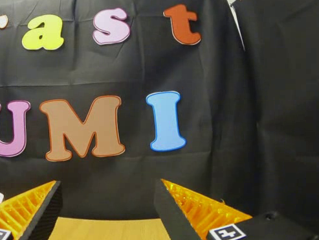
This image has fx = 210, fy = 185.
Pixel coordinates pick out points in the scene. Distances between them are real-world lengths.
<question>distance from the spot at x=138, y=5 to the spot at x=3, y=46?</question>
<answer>83.4 cm</answer>
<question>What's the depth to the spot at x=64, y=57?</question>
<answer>92.0 cm</answer>
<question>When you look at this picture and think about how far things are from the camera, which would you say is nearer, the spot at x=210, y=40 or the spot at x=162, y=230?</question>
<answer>the spot at x=162, y=230</answer>
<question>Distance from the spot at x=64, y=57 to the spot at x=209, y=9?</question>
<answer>97.4 cm</answer>
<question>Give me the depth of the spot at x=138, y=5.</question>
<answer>110.4 cm</answer>
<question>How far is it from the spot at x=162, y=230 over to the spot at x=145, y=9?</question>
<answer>127.9 cm</answer>
